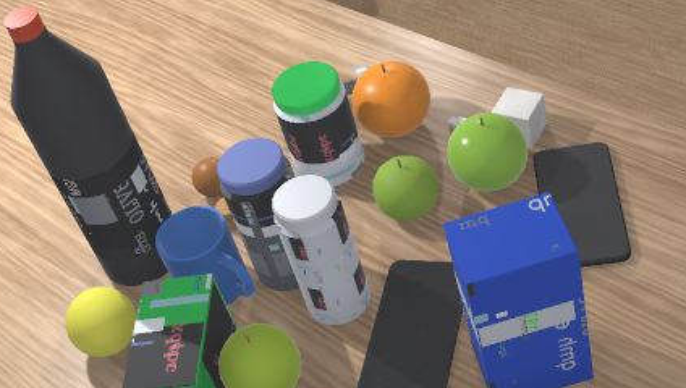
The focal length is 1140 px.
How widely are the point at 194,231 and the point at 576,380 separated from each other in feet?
1.307

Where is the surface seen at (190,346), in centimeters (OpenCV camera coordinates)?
(-13.1, 13.1, 97.6)

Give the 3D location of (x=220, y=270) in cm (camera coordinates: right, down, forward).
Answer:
(-11.6, 7.3, 107.6)

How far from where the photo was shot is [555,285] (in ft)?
2.838

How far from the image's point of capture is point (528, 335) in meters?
0.900

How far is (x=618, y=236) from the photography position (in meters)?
1.047

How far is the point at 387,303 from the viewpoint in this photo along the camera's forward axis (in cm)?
105.3

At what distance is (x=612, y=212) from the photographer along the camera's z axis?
1.068 m

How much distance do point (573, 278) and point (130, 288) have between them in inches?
19.09

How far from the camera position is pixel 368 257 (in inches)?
43.62

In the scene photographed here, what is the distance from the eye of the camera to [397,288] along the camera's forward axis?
1.062m

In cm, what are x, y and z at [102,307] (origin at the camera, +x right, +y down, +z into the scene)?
(-22.3, 10.6, 105.3)

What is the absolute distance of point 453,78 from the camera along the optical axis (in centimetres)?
126.5

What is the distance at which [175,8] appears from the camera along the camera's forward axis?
1.485 m
